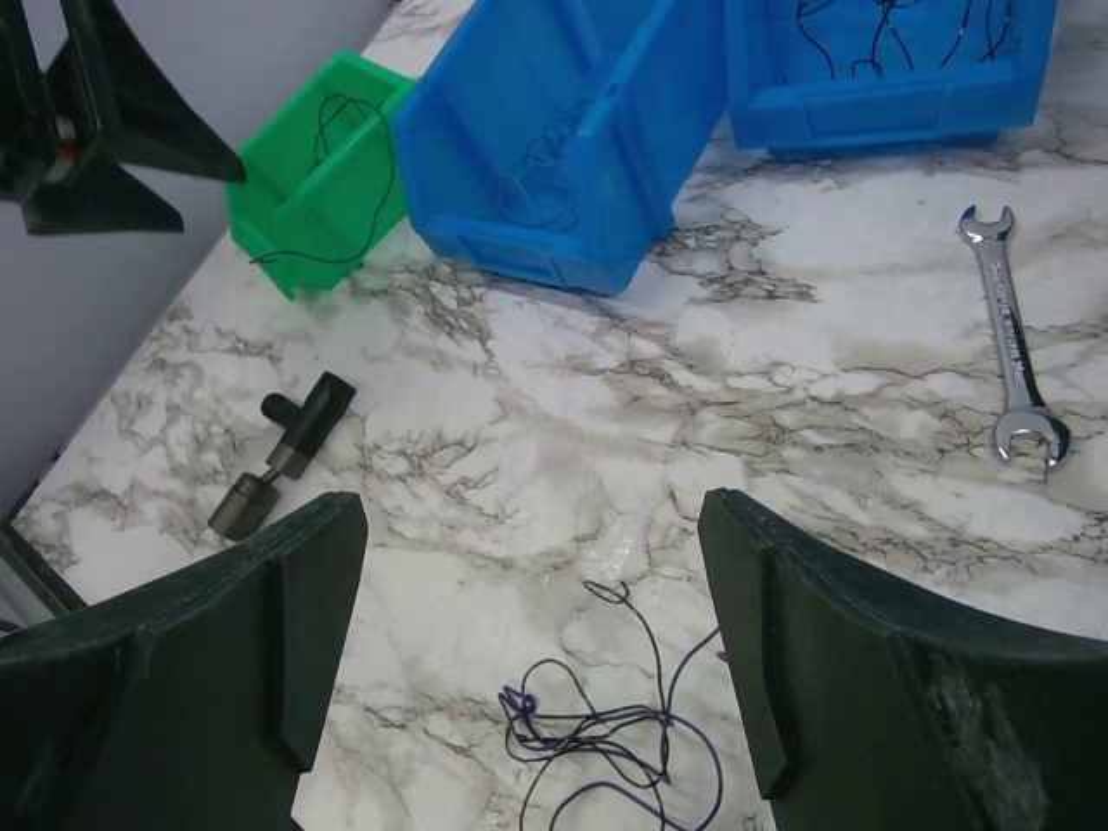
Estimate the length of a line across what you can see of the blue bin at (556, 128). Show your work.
Real size ≈ 19.5 cm
Edge pixels: (399, 147), (703, 147)
Size in the image = 703 - 399 = 304 px
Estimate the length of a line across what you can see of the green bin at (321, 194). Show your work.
Real size ≈ 13.4 cm
Edge pixels: (277, 116), (391, 230)
Size in the image = √((391 - 277)² + (230 - 116)²) = 161 px
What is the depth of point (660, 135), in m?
0.394
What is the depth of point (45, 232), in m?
0.377
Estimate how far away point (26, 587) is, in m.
0.530
